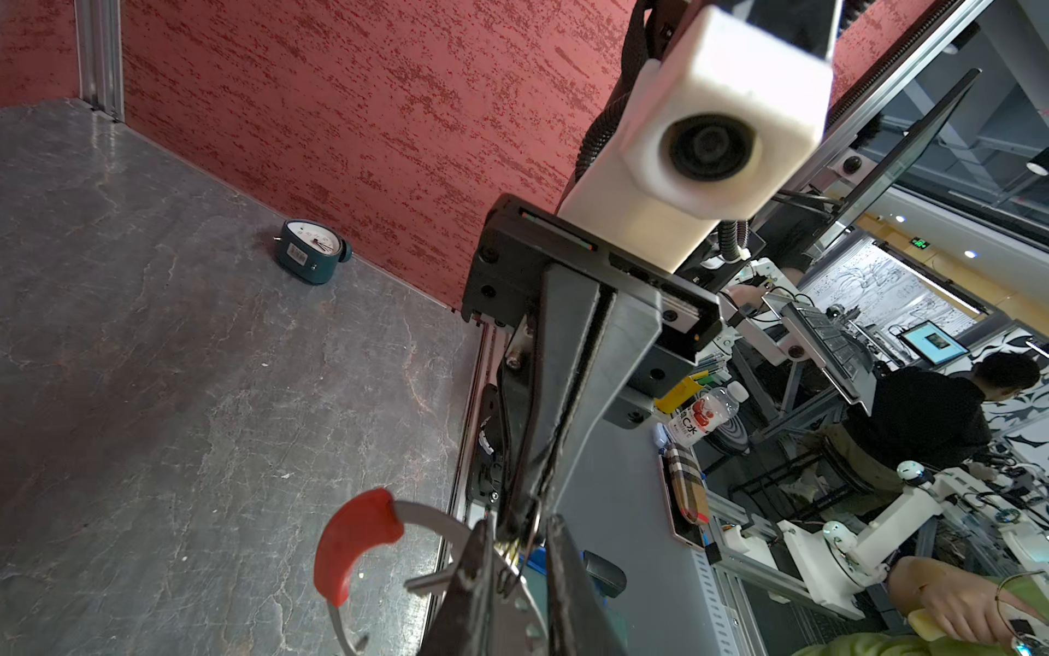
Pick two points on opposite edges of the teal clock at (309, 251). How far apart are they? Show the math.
Actual size: about 8.5 cm
Edge pixels: (294, 274), (326, 227)
Apparent size = sqrt((326 - 294)^2 + (274 - 227)^2) = 57 px
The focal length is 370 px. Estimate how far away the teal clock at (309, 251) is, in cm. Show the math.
Depth = focal length * actual size / apparent size = 370 * 8.5 / 57 = 55.2 cm
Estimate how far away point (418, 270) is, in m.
0.779
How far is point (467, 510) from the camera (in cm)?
48.7
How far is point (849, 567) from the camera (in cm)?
76.9
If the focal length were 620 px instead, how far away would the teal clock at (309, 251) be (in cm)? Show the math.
Depth = focal length * actual size / apparent size = 620 * 8.5 / 57 = 92.5 cm
